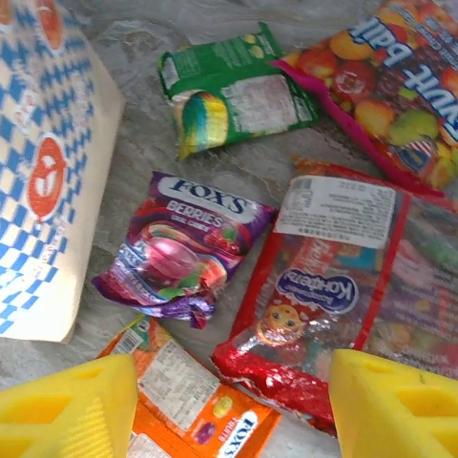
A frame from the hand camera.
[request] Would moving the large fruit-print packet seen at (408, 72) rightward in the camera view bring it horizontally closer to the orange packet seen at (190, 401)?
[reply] no
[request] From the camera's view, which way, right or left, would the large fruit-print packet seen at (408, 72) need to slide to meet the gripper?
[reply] left
